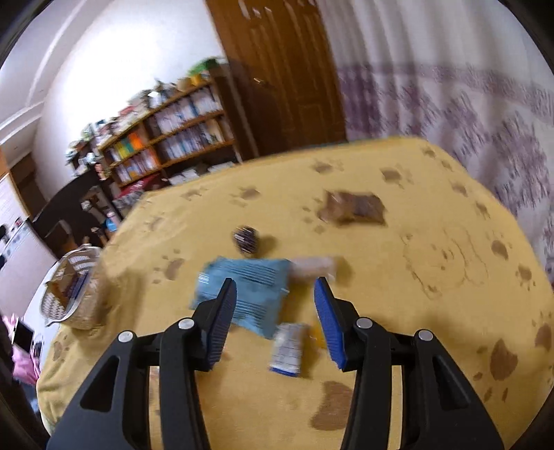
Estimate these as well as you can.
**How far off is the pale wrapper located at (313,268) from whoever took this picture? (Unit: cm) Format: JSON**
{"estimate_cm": 20.9}

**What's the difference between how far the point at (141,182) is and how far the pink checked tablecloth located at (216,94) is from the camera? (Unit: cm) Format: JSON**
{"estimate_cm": null}

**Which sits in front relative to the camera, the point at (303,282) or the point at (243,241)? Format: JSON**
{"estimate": "point at (303,282)"}

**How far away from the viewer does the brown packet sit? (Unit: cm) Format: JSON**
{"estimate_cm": 25.9}

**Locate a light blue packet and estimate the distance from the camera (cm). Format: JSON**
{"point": [249, 291], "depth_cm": 18.6}

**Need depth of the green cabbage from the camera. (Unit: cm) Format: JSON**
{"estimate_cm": null}

